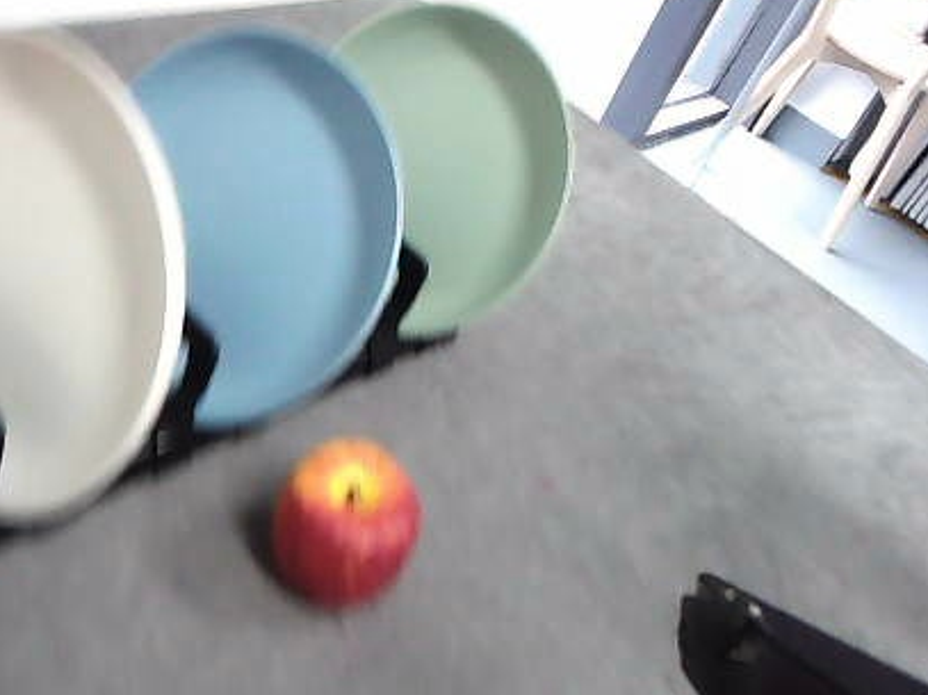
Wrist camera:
Q1. check: width of the apple < 30 millimetres?
A1. No.

Q2. I'm wondering how far the plate near <17, 219> is from the apple near <347, 516>.
A2. 207 millimetres.

Q3. Find the depth of the plate near <17, 219>.
A3. 484 millimetres.

